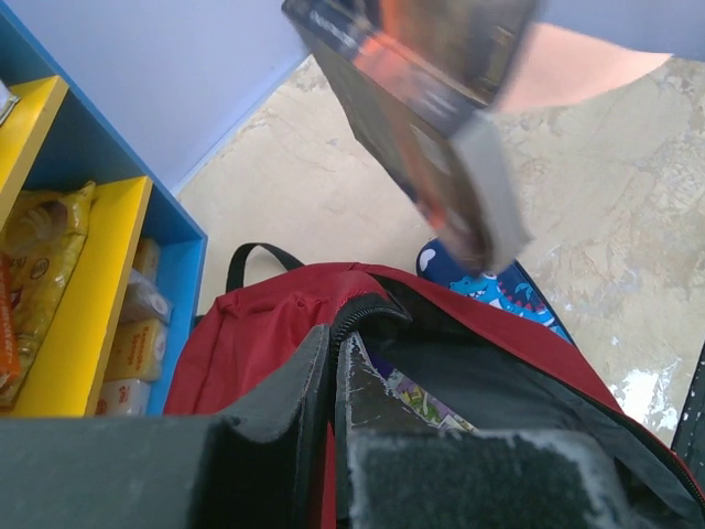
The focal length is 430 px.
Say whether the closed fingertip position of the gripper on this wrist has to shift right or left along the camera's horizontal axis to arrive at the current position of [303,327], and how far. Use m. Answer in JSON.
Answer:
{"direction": "left", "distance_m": 0.035}

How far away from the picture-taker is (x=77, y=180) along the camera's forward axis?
1.600 ft

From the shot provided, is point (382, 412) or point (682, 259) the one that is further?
point (682, 259)

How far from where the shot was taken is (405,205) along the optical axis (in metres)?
0.576

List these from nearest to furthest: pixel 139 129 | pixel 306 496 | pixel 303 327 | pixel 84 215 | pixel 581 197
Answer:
1. pixel 306 496
2. pixel 303 327
3. pixel 84 215
4. pixel 581 197
5. pixel 139 129

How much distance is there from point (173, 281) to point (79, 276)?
0.481ft

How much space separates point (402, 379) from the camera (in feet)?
1.322

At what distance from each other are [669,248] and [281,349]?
0.438 m

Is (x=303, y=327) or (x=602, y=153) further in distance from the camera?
(x=602, y=153)

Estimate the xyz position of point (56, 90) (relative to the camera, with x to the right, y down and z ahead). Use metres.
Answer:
(-0.270, -0.158, 0.378)

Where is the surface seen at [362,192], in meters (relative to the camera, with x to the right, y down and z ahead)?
(0.005, -0.106, 0.605)

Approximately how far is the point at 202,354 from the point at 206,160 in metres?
0.380

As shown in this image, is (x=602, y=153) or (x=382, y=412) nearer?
(x=382, y=412)

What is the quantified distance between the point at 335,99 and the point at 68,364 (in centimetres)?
54.6

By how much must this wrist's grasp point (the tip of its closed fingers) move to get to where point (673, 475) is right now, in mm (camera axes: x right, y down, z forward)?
(222, 117, 141)

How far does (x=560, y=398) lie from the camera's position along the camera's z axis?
344 mm

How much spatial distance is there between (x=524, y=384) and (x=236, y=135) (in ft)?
1.972

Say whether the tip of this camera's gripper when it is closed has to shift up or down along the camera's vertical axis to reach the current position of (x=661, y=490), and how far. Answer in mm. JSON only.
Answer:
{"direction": "down", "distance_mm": 133}

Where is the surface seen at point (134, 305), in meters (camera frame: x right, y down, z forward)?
(-0.260, 0.044, 0.494)

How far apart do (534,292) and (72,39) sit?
0.612 meters

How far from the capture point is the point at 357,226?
575 mm

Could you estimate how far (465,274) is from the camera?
45.9 cm

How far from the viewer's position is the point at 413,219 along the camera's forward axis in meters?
0.562

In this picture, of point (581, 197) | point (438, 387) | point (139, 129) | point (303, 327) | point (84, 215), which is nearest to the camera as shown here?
point (303, 327)

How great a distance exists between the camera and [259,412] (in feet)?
0.251

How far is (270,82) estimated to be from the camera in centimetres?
78.4

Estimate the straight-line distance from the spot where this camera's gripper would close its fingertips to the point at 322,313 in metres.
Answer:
0.191
